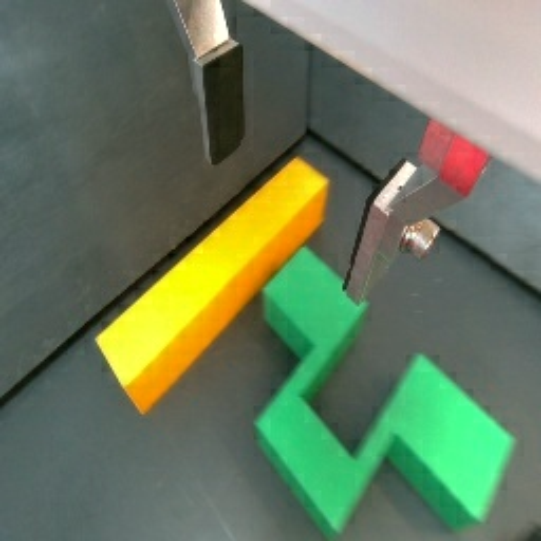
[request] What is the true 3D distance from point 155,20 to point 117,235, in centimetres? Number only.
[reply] 13.8
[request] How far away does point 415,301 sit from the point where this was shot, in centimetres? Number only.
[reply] 27.0
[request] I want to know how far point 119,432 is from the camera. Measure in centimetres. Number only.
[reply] 22.6
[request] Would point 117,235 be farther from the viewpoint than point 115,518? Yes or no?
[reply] yes
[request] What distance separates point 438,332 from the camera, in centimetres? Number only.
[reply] 25.6
